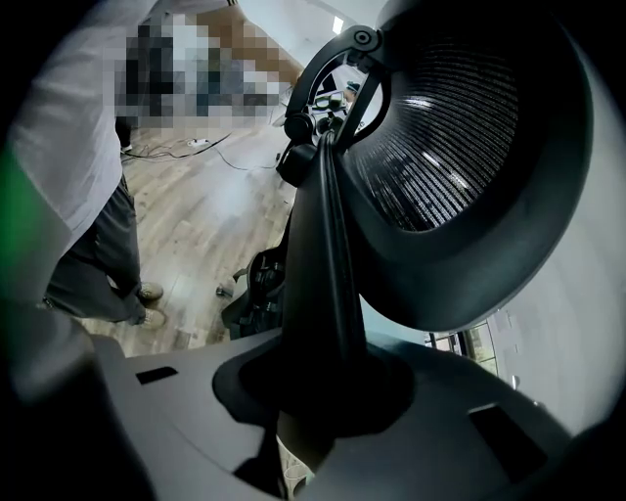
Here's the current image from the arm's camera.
How much further from the lens than the surface at (188,320) is the surface at (251,163)? [metres] Round it. Format: JSON
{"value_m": 1.1}
Where along the depth axis is the surface at (218,148), counting from the camera? [metres] Round it. Format: JSON
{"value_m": 1.6}
When you look at this photo, can you tell me which of the two, the surface at (258,224) or the surface at (220,231), is positioned farther away from the camera that took it? Format: JSON
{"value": "surface at (258,224)"}
checking depth order, the surface at (219,267) or the surface at (198,145) nearer the camera? Format: JSON
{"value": "surface at (219,267)"}
